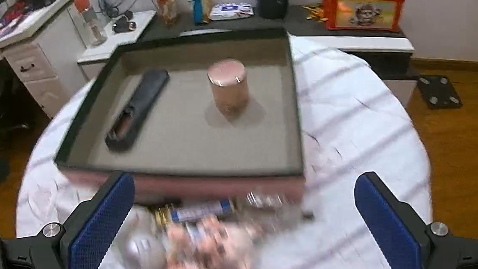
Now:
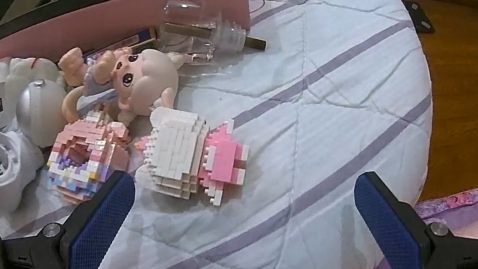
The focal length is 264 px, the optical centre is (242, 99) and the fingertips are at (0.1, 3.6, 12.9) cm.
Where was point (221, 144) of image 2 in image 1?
out of view
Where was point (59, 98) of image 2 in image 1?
[162, 252]
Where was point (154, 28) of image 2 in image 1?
[232, 199]
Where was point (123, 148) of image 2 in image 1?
out of view
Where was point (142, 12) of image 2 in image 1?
[223, 190]
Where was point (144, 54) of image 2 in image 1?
[232, 234]
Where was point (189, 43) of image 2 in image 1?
[260, 217]
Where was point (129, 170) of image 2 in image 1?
out of view
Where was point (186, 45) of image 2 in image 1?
[257, 217]
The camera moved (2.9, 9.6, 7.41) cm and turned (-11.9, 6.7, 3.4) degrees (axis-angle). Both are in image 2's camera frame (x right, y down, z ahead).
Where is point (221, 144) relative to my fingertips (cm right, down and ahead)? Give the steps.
Match in image 1: out of view, so can't triangulate
Estimated depth ~ 12.3 cm
Right of the camera = (x - centre x) * depth / focal length = (221 - 242) * 12.3 / 264 = -1.0 cm
Down from the camera = (y - centre y) * depth / focal length = (144 - 99) * 12.3 / 264 = 2.1 cm
Offset = (right, down, depth) - fingertips = (-1.0, 2.1, 12.3) - (0.1, 3.6, 12.9) = (-1.1, -1.5, -0.6) cm
Between the fingers? maybe
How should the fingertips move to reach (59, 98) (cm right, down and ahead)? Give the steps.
Match in image 1: (162, 252)
Lens distortion: too large to triangulate
Estimated depth ~ 13.9 cm
Right of the camera ~ -11.7 cm
Down from the camera ~ -0.1 cm
Offset = (right, down, depth) - fingertips = (-11.7, -0.1, 13.9) - (0.1, 3.6, 12.9) = (-11.8, -3.7, 1.0) cm
Between the fingers? no
